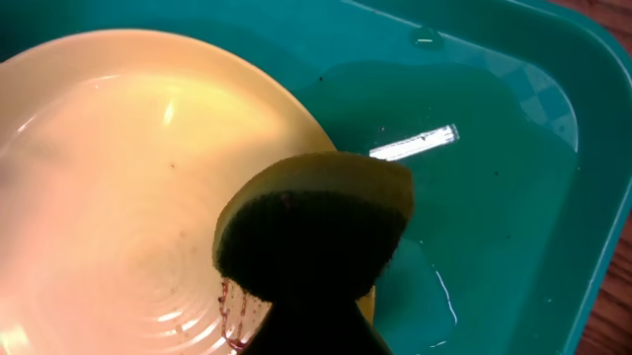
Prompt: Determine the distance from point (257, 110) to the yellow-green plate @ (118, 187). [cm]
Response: 7.1

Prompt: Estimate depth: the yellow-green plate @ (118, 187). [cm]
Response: 14.2

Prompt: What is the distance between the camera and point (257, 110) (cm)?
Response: 13.7

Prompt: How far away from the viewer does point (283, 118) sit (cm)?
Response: 13.3

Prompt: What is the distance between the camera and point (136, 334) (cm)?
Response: 14.1

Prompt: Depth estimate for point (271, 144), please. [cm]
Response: 13.7

